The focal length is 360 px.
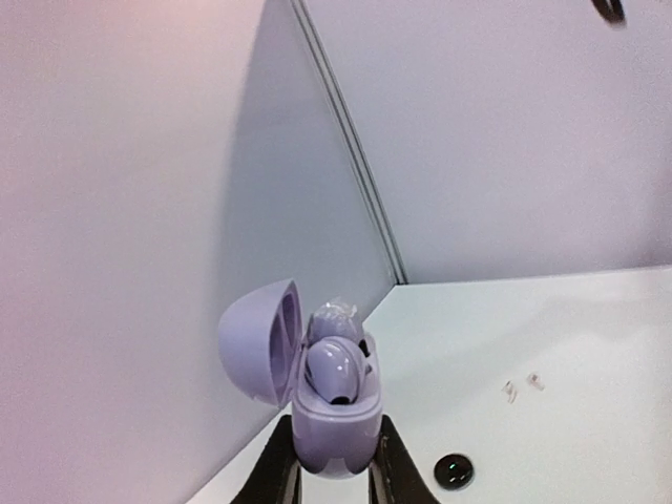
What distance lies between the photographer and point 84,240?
0.395 m

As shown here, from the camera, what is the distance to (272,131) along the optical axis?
0.676 m

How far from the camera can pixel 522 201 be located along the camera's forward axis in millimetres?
692

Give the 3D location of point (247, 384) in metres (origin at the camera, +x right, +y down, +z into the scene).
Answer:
(-0.019, 0.031, 0.075)

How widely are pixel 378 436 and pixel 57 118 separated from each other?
1.744 feet

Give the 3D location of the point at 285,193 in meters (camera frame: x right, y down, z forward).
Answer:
(-0.094, -0.102, 0.685)

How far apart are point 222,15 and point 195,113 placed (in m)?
0.245

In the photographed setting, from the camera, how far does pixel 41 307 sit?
13.44 inches

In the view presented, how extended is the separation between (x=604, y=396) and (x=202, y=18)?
902 mm

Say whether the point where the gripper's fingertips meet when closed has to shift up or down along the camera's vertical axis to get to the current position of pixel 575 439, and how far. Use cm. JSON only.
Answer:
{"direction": "down", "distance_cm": 18.3}

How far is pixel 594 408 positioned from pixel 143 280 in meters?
0.641

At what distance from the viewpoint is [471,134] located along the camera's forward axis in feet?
2.286

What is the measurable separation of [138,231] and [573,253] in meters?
0.833

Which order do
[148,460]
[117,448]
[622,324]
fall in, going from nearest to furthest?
[117,448]
[148,460]
[622,324]

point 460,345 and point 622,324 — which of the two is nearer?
point 622,324

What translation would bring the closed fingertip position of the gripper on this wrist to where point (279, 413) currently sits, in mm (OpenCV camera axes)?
(-98, 252, 508)

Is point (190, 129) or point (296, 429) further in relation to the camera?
point (190, 129)

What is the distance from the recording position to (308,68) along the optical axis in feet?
2.548

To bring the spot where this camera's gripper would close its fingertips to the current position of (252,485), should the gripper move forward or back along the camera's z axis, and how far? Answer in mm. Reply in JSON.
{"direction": "back", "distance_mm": 32}

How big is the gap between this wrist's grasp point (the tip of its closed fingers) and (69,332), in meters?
0.441

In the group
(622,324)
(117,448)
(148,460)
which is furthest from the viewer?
(622,324)

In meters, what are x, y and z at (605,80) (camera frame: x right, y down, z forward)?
(0.505, -0.309, 0.480)

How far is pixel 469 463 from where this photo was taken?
1.166 ft

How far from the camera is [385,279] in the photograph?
3.004 ft

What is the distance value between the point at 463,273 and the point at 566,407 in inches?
20.07

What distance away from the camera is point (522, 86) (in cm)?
58.7
